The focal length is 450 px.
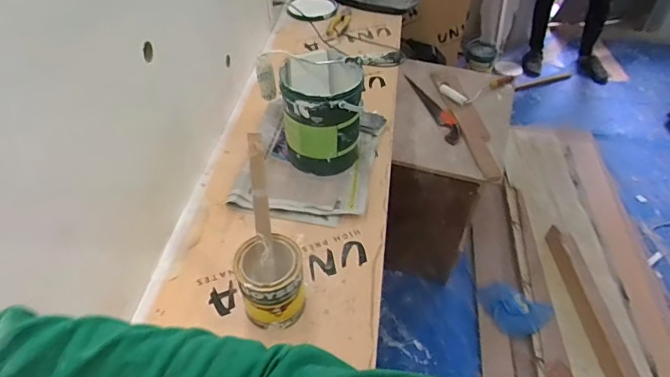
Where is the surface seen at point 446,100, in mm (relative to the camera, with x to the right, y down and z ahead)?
(419, -331, 1676)

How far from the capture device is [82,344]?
0.872ft

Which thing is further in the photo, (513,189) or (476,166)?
(513,189)

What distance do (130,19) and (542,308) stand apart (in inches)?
65.17

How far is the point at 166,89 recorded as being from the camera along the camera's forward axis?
2.637ft

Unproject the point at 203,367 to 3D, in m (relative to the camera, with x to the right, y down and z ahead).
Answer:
(-0.087, 0.119, 0.297)

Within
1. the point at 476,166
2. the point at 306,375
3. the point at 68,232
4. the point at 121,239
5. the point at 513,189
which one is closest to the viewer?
the point at 306,375

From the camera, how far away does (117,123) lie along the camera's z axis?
2.318 ft

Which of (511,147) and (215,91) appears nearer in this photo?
(215,91)

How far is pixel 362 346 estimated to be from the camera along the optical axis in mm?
746

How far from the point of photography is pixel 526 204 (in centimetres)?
207.1

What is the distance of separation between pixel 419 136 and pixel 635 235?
1302 millimetres

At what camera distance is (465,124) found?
160.1 cm

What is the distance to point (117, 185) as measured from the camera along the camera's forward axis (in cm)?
71.4

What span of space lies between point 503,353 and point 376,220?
1.037 meters

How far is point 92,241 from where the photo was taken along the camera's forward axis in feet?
2.182

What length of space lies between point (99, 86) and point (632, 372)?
1.758 metres

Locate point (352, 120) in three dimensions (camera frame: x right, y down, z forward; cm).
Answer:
(3.7, -14.3, 93.7)

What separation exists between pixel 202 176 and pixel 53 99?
42.9 cm

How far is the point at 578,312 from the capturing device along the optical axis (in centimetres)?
166.1

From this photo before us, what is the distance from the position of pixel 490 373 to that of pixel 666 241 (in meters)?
1.181

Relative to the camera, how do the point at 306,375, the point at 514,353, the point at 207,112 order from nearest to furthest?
the point at 306,375, the point at 207,112, the point at 514,353

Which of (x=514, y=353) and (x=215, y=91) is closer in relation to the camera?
(x=215, y=91)
